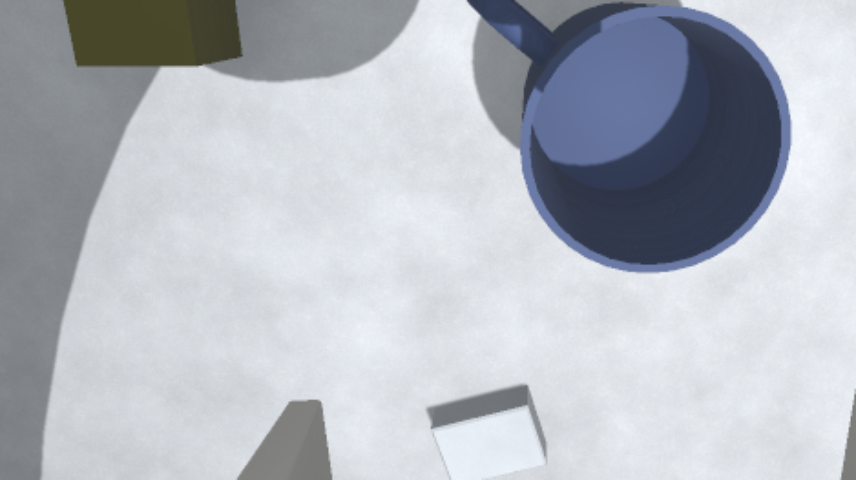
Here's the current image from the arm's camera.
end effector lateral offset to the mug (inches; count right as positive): 2.0
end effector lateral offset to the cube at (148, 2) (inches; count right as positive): -5.5
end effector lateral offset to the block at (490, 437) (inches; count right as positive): -0.8
